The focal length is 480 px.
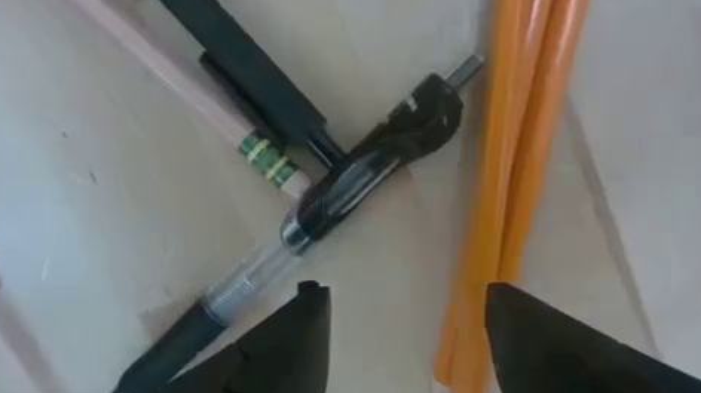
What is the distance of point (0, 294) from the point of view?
14.4cm

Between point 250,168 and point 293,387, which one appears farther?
point 250,168

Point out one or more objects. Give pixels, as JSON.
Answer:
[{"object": "clear-barrelled pen", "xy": [334, 200]}]

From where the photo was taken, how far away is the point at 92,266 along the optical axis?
5.48 inches

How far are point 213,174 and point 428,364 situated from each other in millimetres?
80

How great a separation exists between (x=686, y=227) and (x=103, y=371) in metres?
0.170

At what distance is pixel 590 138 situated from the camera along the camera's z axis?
12.0 centimetres

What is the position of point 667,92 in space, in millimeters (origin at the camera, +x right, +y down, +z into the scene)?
(77, -25, 116)

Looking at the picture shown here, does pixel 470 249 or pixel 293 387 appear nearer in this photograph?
pixel 293 387

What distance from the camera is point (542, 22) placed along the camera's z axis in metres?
0.113

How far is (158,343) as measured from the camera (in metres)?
0.139

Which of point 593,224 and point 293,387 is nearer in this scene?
point 293,387

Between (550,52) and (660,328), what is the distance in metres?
0.081

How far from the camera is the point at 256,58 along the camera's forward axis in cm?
11.9

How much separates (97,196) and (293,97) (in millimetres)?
63

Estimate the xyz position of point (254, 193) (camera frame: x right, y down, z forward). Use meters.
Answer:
(-0.026, -0.001, 0.130)

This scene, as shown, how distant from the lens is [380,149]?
11.9 centimetres

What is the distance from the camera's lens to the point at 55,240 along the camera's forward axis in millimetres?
139
